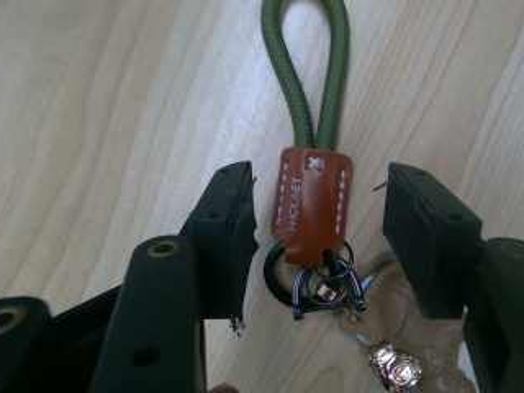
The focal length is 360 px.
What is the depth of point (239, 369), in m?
0.138
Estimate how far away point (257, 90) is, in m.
0.134
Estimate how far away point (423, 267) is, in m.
0.084
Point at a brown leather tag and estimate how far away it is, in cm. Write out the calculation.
Position in the image: (313, 184)
Opposite edges: (303, 264), (317, 150)
Size in pixels = √((317 - 303)² + (264 - 150)²) = 115 px
True size ≈ 4.0 cm
Depth = focal length · true size / size in pixels = 360 · 4.0 / 115 = 12.5 cm
